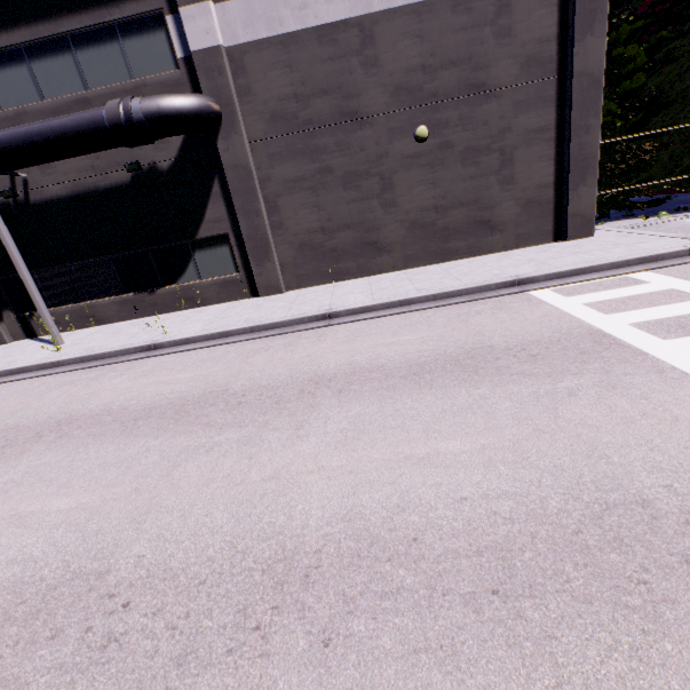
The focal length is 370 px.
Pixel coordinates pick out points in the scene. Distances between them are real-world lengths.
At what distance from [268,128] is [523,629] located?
13.4 metres

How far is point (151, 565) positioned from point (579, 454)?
4.43m

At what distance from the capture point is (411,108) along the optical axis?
1158 cm

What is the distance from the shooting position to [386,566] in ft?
9.95

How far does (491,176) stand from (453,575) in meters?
12.6

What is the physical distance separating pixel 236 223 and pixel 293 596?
12.2m

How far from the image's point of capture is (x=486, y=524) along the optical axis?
3.22 meters

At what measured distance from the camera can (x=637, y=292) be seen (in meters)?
7.74

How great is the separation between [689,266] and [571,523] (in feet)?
29.9

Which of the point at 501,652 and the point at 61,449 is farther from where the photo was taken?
the point at 61,449

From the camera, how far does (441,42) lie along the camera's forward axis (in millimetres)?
10964

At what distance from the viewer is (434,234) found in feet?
42.3

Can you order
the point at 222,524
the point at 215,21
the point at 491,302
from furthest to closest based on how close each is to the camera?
the point at 215,21 > the point at 491,302 > the point at 222,524

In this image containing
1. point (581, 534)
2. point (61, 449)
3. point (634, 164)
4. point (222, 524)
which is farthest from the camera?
point (634, 164)

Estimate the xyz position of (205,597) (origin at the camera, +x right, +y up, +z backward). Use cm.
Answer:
(-119, -215, -309)

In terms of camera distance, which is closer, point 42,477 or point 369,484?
point 369,484

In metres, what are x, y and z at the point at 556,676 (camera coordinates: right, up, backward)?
(1.28, -2.01, -2.16)

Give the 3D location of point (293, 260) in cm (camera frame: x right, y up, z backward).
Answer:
(-186, 304, -1329)

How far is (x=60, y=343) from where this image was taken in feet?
40.3

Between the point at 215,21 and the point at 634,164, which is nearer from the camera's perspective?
the point at 215,21

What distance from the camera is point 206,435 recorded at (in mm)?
5593

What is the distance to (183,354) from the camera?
972 cm

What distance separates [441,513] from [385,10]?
527 inches
